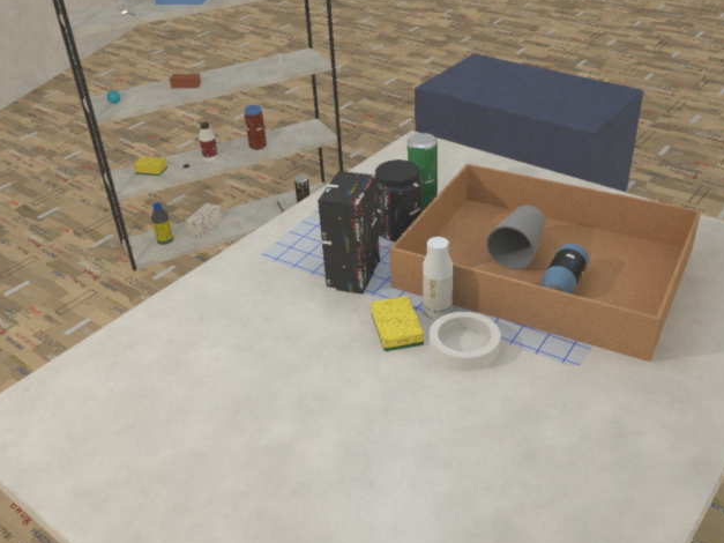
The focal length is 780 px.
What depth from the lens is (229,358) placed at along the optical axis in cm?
112.1

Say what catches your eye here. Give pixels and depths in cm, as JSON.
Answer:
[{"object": "cup", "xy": [513, 243], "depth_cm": 129.2}, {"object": "bottle", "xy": [566, 268], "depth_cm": 116.7}, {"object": "box", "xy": [349, 231], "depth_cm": 116.2}, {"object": "can", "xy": [426, 162], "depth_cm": 135.7}]

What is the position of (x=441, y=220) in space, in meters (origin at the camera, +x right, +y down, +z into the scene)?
(0.138, -0.089, 1.348)

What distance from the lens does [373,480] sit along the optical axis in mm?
931

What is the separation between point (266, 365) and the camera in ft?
3.625

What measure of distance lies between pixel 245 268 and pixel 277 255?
0.201 feet

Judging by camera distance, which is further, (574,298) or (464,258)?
(464,258)

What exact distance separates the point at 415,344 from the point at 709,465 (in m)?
0.407

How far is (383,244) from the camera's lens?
1339 mm

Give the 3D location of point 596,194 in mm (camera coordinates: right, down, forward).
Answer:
(392, -128, 1303)

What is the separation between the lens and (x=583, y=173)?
8.444 feet

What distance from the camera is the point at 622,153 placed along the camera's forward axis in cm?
277.5

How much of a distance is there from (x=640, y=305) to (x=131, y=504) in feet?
2.509

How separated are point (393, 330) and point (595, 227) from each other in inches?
17.73

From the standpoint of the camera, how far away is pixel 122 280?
104.70 inches

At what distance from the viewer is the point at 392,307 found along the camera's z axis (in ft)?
3.795

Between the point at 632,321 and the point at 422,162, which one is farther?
the point at 422,162
